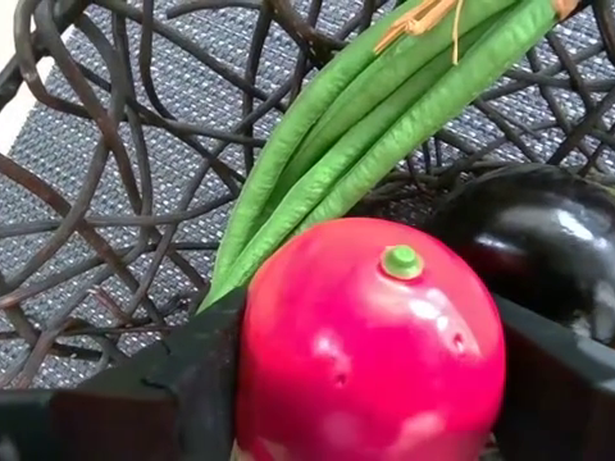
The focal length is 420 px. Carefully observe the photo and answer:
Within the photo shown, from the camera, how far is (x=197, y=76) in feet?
0.649

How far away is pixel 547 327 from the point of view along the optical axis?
0.251 feet

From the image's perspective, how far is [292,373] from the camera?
68 mm

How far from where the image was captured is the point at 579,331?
0.096 metres

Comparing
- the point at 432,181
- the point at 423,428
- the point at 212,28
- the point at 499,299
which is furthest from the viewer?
the point at 212,28

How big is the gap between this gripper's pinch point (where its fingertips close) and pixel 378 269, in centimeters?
3.9

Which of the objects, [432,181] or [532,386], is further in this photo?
[432,181]

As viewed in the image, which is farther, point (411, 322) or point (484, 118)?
point (484, 118)

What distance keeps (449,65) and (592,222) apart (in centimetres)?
5.2

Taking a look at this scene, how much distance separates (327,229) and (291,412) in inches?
1.34

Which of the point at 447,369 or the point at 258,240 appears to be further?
the point at 258,240

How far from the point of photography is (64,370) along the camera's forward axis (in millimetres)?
198

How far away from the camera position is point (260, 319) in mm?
75

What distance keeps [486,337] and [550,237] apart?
0.138 feet

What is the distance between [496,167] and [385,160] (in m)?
0.077

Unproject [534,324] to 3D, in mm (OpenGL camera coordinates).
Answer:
(44, -18, -78)

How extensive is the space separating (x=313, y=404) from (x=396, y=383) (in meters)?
0.014

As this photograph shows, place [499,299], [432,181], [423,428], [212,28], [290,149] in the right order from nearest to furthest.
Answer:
[423,428] < [499,299] < [290,149] < [432,181] < [212,28]

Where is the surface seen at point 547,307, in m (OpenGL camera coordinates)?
(0.058, -0.019, -0.098)

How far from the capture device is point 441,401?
0.065 metres

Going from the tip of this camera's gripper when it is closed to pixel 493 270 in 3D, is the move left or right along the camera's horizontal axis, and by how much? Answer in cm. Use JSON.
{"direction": "right", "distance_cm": 3.3}

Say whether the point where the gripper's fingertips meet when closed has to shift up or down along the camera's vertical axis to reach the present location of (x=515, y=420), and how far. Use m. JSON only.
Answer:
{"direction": "down", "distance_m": 0.019}

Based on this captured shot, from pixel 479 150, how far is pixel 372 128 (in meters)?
0.077

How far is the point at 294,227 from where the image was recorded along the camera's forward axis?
4.71 inches

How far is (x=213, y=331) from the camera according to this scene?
7.8 centimetres

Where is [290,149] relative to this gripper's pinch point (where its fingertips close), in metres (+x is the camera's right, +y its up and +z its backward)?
(-0.019, 0.041, -0.008)

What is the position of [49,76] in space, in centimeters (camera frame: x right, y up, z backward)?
(-13.2, 7.9, -21.5)
